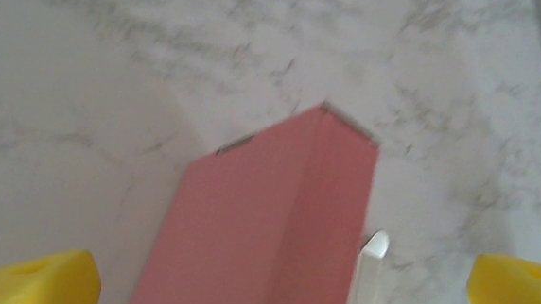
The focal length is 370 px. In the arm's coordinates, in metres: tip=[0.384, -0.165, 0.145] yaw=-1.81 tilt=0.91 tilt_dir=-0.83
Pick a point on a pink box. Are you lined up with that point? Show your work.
Pink box: pixel (237, 302)
Spot straight below the gripper: (240, 264)
Gap right in the image ~ 0.001 m
Gap up in the image ~ -0.011 m
Image right, in the arm's axes = (cos(yaw), sin(yaw)) = (cos(-1.81), sin(-1.81)) = (-0.237, -0.972)
Image up, in the arm's axes = (-sin(yaw), cos(yaw)) = (0.972, -0.237)
Move = gap right * image right + gap up * image up = 0.001 * (-0.237, -0.972) + (-0.011) * (0.972, -0.237) = (-0.011, 0.002) m
Target = tip + move = (0.384, -0.165) + (-0.011, 0.002) = (0.373, -0.163) m
Distance to move = sqrt((-0.011)**2 + 0.002**2) = 0.011 m
Lined up (within 0.02 m)? 0.011 < 0.02, so yes
